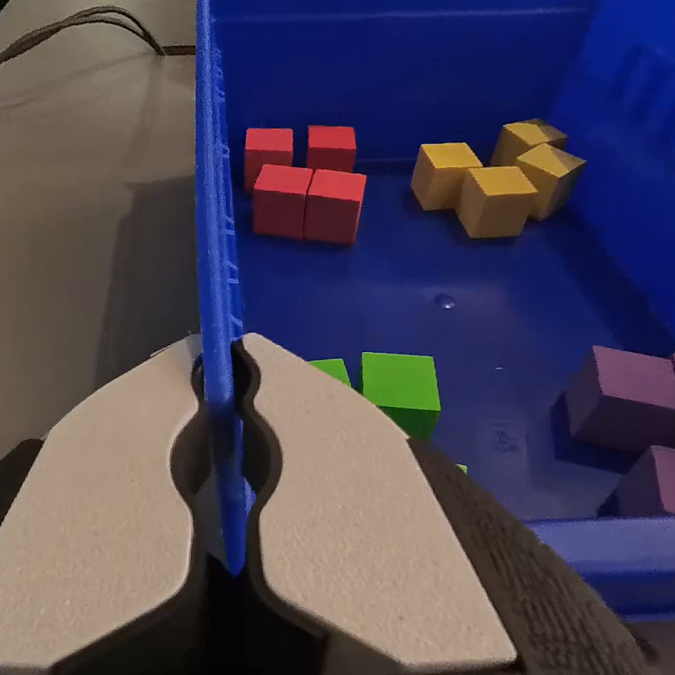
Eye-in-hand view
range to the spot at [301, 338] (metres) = 0.261
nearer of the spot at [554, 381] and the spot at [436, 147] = spot at [554, 381]
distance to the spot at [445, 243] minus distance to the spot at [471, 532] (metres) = 0.240
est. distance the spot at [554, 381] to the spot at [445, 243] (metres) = 0.096
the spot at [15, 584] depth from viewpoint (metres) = 0.064
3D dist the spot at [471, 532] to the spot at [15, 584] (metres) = 0.058
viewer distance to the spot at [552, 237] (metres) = 0.332
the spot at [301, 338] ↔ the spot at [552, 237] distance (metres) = 0.148
